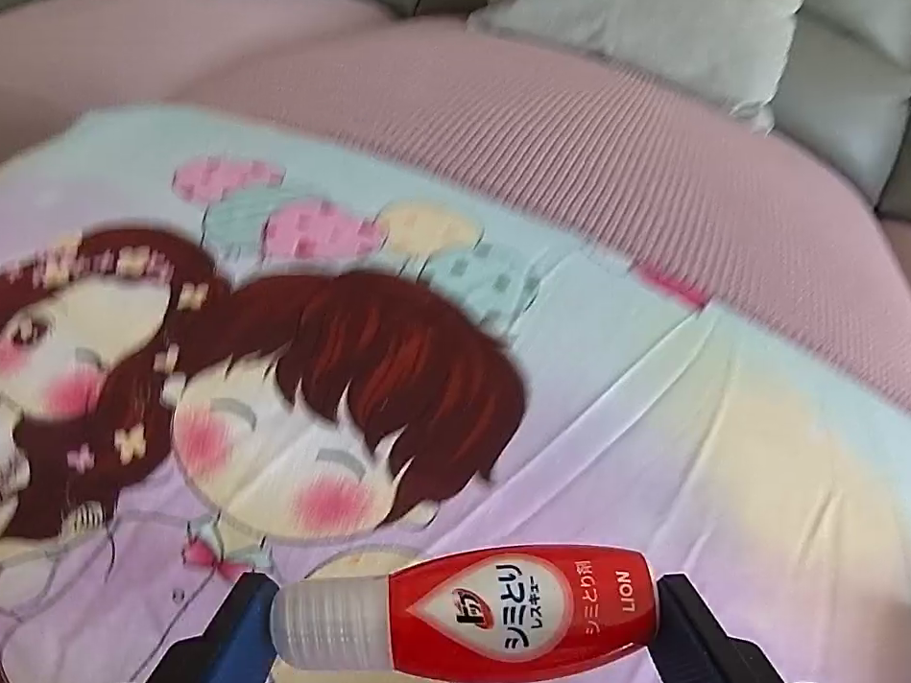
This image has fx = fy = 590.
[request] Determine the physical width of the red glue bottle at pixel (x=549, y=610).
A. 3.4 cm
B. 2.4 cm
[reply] B.
